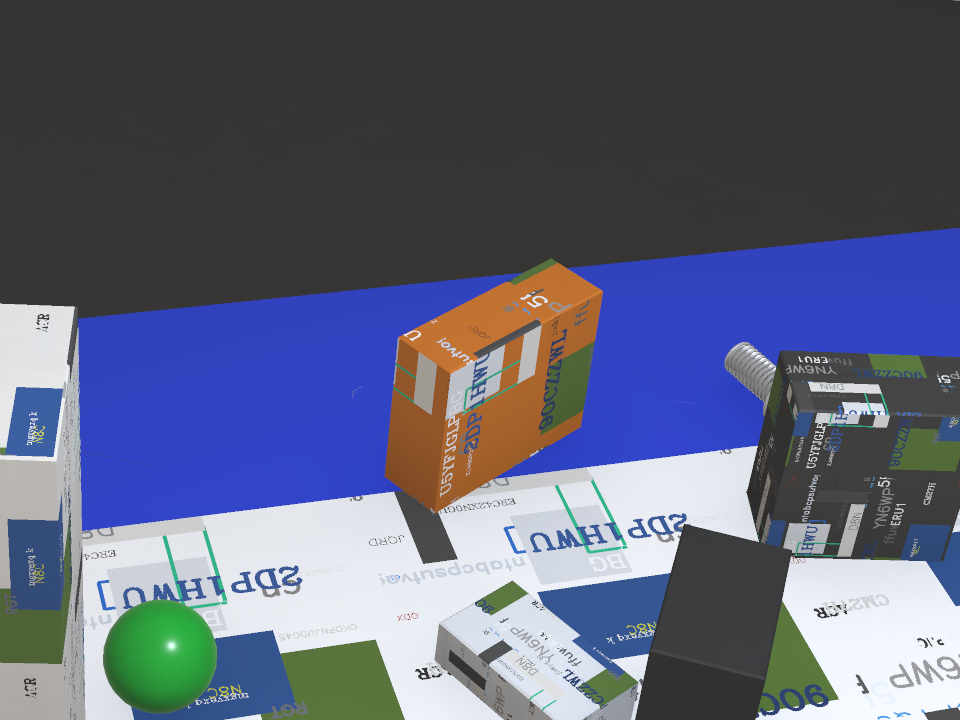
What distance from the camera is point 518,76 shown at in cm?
283.6

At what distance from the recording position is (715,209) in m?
2.625

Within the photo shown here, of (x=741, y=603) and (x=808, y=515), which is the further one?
(x=808, y=515)

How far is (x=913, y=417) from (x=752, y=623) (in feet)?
0.445

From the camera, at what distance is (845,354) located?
2.751ft

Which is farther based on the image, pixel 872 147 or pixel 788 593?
pixel 872 147

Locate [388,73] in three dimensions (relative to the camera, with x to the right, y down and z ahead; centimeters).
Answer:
(-12.1, -37.8, 280.8)

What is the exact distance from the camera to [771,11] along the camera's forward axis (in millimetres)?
3056

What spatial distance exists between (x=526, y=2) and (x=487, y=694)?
7.610 feet

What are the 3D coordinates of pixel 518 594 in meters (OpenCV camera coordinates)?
(0.014, 0.087, 0.792)

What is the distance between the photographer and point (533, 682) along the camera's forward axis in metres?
0.757

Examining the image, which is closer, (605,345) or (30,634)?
(30,634)

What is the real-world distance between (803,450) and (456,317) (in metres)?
0.144

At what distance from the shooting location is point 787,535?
2.776ft

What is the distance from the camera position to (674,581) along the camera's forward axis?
0.733 m

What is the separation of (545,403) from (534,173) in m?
1.792

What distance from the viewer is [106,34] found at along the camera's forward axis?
2815 mm
